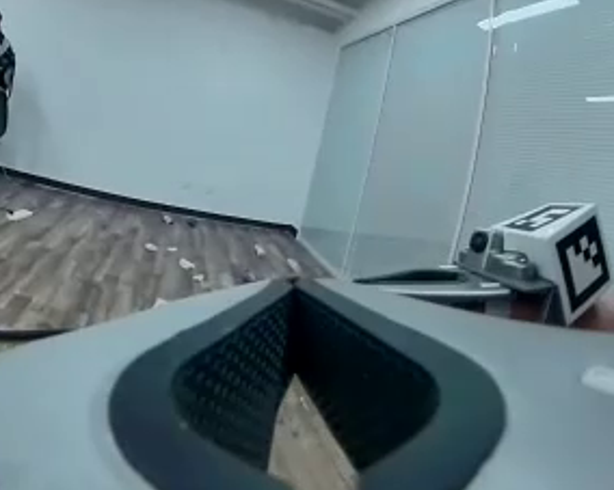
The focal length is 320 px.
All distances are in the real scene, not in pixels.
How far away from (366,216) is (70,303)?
2.112 m

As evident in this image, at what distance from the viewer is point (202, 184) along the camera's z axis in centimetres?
339.3

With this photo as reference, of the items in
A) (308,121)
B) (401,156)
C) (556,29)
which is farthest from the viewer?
(308,121)

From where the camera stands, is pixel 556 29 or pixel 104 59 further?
pixel 104 59

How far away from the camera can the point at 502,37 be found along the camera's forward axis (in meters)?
1.461

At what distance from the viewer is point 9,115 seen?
2373 mm

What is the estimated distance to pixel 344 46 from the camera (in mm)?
3166

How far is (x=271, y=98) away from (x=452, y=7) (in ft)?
6.926

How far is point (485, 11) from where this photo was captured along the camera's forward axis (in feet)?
5.025

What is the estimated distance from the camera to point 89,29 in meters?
2.343

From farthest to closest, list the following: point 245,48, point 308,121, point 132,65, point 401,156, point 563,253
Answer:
point 308,121
point 245,48
point 132,65
point 401,156
point 563,253

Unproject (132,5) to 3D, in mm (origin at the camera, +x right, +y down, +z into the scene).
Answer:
(-1785, -2284, 2396)

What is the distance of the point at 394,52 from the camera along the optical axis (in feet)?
7.774

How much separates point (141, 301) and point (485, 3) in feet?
8.975

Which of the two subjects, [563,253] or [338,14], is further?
[338,14]

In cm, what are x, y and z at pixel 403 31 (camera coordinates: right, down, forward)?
(84.8, -170.9, 226.6)

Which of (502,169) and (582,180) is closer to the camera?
(582,180)

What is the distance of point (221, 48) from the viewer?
2.898 metres

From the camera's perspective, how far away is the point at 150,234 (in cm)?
271.0

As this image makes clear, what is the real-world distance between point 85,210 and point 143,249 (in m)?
0.869

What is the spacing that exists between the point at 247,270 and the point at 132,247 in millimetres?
903

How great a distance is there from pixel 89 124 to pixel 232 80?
156.7 cm

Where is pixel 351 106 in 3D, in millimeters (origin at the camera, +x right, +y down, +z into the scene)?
(457, -1329, 3008)
